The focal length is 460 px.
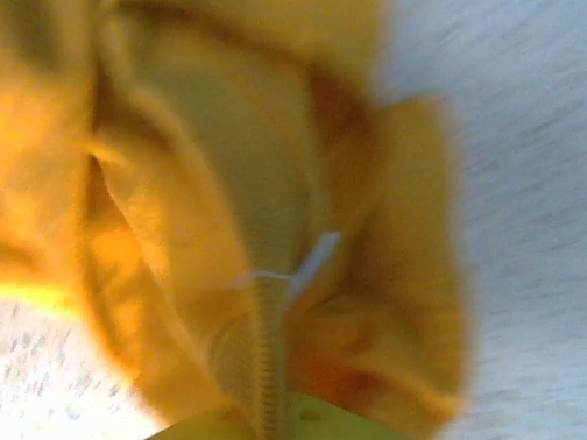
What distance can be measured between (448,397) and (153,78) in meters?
0.150

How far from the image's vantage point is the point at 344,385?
0.506 ft

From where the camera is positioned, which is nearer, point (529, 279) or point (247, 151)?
point (247, 151)

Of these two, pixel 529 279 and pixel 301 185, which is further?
pixel 529 279

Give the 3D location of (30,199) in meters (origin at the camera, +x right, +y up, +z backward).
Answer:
(-0.086, 0.007, -0.145)

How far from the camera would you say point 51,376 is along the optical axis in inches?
6.32

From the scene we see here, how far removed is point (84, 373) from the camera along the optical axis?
16.2 cm

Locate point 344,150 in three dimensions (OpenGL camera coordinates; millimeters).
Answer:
(19, 25, -173)

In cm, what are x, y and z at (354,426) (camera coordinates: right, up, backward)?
(1.0, -3.4, -7.3)

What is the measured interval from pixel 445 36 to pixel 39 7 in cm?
14.5

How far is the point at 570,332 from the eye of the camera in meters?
0.177

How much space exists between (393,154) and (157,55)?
0.090 meters

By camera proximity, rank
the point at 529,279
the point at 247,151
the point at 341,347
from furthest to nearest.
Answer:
the point at 529,279 > the point at 341,347 > the point at 247,151

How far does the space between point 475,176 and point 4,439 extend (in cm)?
20.3

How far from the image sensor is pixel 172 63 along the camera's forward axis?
0.151 meters

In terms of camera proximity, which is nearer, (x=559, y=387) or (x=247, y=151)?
(x=247, y=151)

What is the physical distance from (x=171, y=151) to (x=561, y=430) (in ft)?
0.577

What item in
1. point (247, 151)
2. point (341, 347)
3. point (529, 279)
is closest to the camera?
point (247, 151)

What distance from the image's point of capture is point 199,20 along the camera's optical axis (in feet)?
0.535

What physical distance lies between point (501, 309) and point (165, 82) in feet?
0.477

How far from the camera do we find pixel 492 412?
0.172 m

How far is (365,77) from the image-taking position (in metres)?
0.176

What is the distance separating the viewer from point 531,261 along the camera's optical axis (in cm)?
17.7
